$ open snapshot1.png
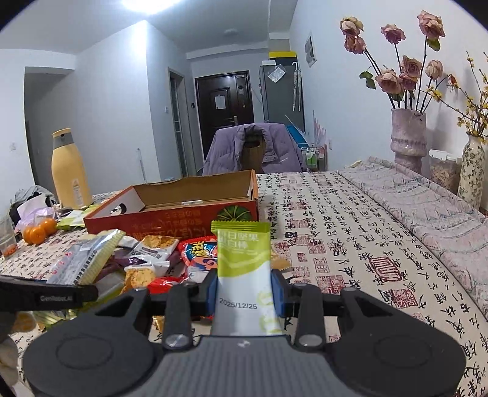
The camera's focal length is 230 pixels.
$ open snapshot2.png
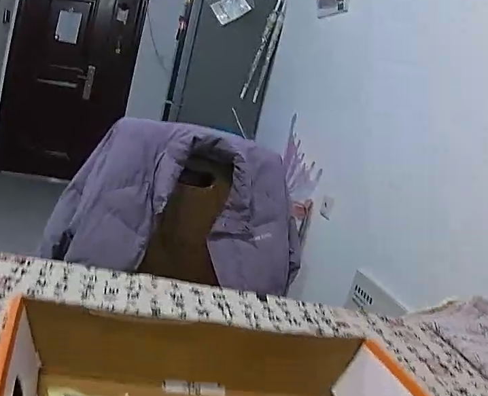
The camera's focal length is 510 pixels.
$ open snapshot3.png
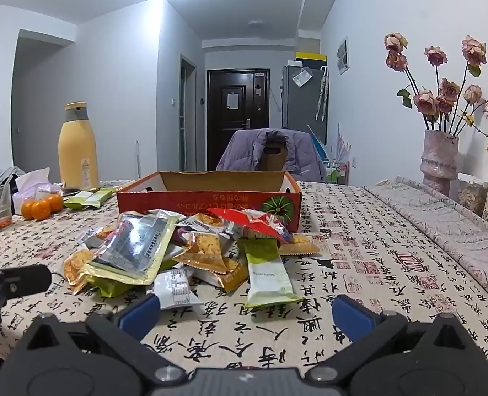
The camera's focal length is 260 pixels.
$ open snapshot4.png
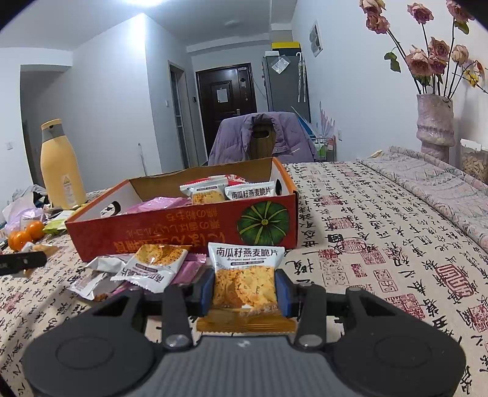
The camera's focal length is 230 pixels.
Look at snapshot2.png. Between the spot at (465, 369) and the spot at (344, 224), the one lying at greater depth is the spot at (344, 224).
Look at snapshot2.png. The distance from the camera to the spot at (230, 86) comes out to 3125 mm.
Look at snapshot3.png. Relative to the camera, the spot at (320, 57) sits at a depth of 3034 mm.
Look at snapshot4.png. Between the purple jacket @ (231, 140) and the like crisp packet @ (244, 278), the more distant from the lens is the purple jacket.
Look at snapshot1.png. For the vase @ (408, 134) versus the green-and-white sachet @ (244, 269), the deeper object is the vase.
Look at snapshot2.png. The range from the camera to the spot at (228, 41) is 3056 mm.
